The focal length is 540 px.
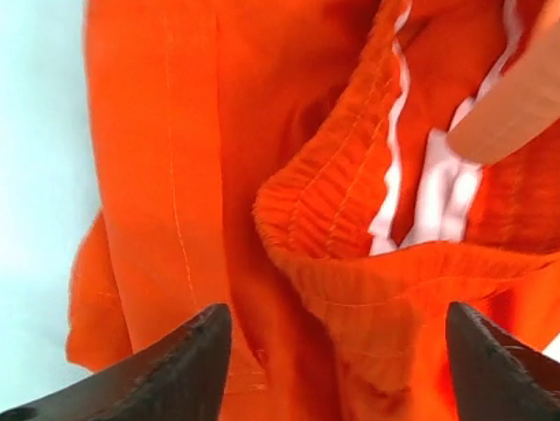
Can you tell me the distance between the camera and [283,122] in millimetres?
197

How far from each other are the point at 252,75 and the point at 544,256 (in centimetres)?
12.1

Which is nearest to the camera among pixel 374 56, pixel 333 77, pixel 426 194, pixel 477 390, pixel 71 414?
pixel 71 414

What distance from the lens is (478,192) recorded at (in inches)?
8.32

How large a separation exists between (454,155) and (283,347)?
104 mm

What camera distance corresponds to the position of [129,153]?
198 millimetres

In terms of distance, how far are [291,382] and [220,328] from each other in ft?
0.20

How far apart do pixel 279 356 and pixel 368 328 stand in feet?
0.14

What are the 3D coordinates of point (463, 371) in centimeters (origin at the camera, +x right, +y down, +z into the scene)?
(4.5, 3.9, 12.4)

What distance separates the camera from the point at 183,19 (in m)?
0.20

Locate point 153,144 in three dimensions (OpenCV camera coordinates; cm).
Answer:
(-4.4, -2.3, 19.6)

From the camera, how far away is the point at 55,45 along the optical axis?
0.25 m

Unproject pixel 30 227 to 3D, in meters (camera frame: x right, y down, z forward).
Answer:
(-0.112, 0.008, 0.256)

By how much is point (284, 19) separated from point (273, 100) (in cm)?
2.8

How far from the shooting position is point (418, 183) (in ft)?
0.73

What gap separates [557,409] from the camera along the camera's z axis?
7.1 cm

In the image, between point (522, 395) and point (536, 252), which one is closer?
point (522, 395)

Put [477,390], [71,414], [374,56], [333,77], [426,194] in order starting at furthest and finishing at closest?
1. [426,194]
2. [333,77]
3. [374,56]
4. [477,390]
5. [71,414]

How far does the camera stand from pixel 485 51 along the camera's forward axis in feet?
0.73

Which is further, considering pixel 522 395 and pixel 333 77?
pixel 333 77

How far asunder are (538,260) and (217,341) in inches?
4.24

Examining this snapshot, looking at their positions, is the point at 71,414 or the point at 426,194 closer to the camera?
the point at 71,414

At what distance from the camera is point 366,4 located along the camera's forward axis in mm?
198
